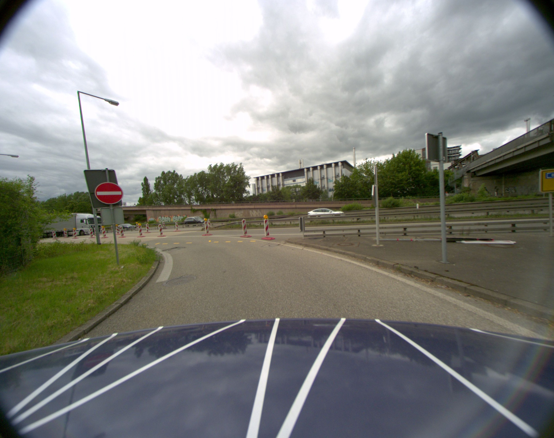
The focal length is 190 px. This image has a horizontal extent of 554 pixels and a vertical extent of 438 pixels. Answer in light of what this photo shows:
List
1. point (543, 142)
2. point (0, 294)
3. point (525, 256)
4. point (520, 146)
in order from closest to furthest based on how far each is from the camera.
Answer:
point (0, 294) → point (525, 256) → point (543, 142) → point (520, 146)

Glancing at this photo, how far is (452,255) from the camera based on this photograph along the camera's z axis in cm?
554

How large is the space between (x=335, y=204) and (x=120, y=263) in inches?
1380

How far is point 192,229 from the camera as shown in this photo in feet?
87.3

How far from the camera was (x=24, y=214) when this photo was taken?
5.33 metres

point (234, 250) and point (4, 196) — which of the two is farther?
point (234, 250)

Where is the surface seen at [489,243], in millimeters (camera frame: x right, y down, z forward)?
(7518, 771, 6901)

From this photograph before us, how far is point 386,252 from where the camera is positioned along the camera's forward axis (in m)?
6.53

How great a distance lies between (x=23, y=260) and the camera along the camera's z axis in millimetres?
6211

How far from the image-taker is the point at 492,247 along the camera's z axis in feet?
19.8

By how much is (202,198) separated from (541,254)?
7370cm

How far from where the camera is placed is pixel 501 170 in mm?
34358

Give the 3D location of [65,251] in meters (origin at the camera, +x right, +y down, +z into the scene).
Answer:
(-13.90, 1.96, 12.73)

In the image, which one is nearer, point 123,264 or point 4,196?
point 4,196

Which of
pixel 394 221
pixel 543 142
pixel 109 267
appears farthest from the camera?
pixel 543 142

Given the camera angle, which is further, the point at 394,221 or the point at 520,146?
the point at 520,146

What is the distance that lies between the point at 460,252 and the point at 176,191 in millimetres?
86108

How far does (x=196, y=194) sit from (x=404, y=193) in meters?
63.1

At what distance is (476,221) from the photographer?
1246 cm

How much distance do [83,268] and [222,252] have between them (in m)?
5.17

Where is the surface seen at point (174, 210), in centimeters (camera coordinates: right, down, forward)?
(-3046, -303, 5716)

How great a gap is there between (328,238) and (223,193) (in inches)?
2374

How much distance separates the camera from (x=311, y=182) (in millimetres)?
51341
